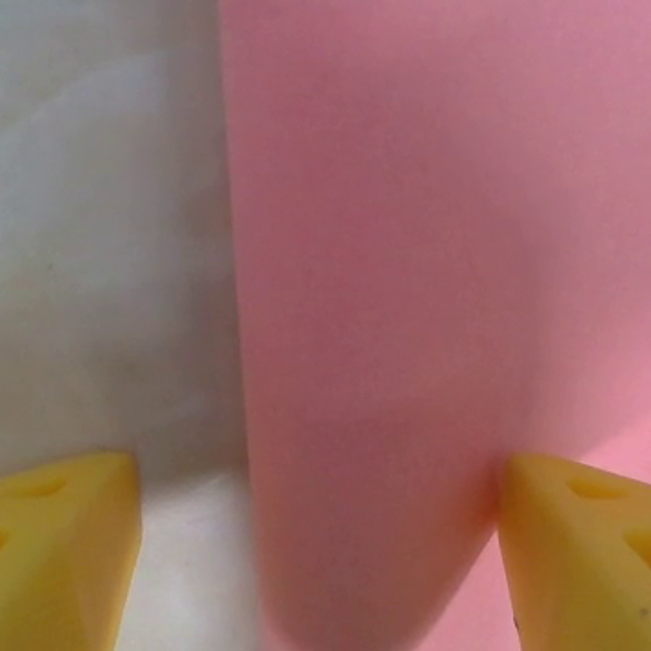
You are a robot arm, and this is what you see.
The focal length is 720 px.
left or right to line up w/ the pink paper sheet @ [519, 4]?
Right.
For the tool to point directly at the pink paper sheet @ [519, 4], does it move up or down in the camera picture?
Up.
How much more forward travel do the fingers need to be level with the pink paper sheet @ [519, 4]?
18 millimeters.
